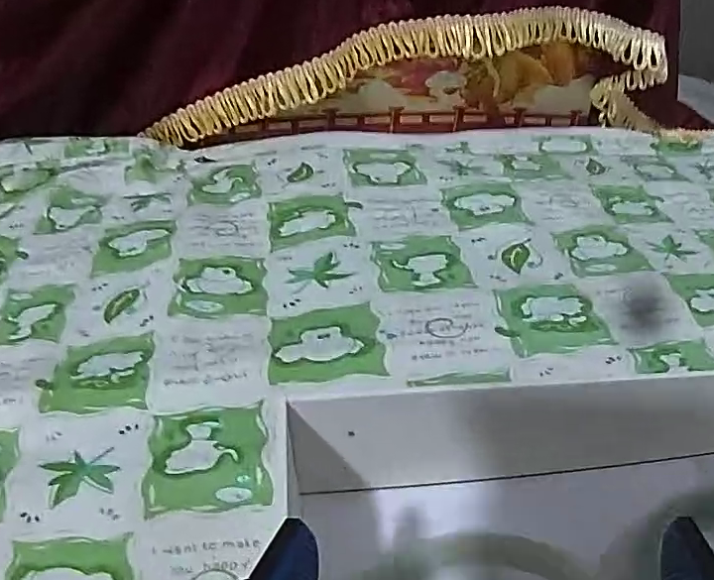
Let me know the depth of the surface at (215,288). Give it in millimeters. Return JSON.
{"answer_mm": 272}

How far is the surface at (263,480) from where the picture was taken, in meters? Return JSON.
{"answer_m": 0.191}

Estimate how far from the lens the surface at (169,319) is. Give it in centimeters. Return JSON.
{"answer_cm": 25.4}

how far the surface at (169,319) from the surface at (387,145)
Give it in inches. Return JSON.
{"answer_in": 7.5}

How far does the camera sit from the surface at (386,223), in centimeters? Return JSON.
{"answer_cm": 31.1}

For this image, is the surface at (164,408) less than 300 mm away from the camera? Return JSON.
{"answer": true}

